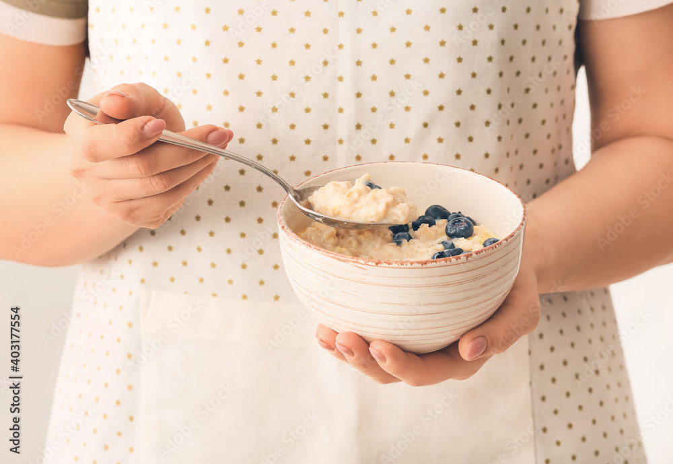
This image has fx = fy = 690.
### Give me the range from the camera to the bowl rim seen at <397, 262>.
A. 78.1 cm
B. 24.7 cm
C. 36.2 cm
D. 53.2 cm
C.

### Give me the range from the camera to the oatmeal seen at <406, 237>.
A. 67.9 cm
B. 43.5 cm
B.

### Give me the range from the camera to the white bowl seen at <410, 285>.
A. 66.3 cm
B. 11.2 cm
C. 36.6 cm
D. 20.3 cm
C.

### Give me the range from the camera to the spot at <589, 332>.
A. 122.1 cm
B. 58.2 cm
B.

